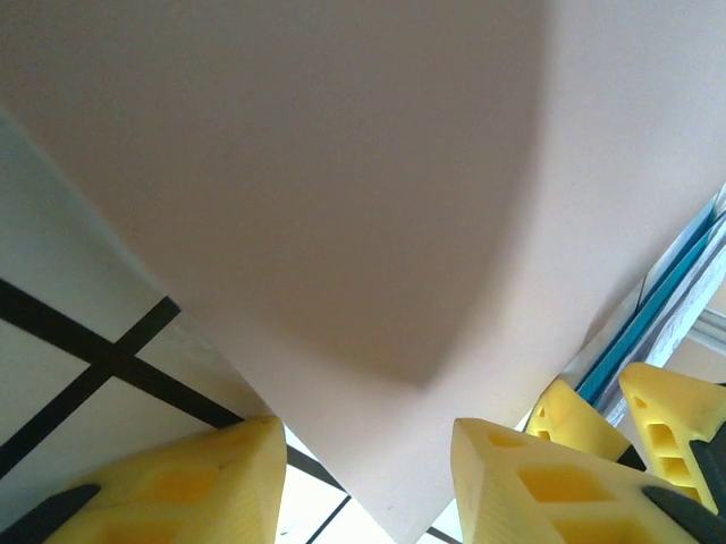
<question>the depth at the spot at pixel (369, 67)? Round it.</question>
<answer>7cm</answer>
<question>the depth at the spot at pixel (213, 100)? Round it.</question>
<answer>6cm</answer>
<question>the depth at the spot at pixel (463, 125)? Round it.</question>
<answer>9cm</answer>
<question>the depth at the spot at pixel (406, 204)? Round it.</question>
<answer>9cm</answer>
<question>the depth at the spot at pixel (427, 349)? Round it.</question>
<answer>13cm</answer>
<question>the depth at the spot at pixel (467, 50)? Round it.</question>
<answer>8cm</answer>
